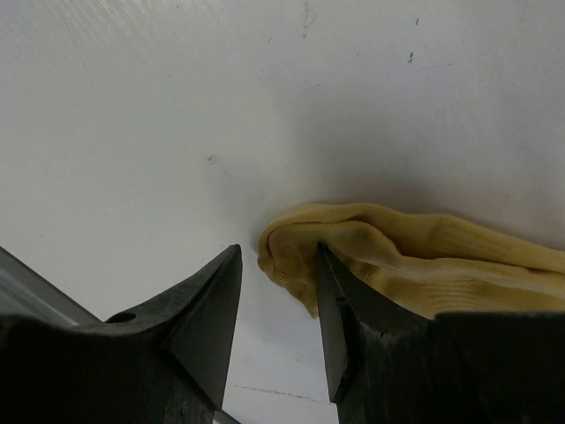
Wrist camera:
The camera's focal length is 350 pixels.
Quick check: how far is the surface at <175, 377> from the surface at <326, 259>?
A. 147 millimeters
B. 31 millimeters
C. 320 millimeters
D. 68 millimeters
D
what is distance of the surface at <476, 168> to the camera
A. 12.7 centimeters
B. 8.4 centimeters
A
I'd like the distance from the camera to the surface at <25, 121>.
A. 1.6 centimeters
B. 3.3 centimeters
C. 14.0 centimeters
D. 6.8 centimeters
C
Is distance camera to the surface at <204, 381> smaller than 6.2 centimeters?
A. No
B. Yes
A
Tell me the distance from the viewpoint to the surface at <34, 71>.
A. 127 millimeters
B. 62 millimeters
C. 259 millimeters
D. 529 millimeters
A
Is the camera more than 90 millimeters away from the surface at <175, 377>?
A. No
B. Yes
A
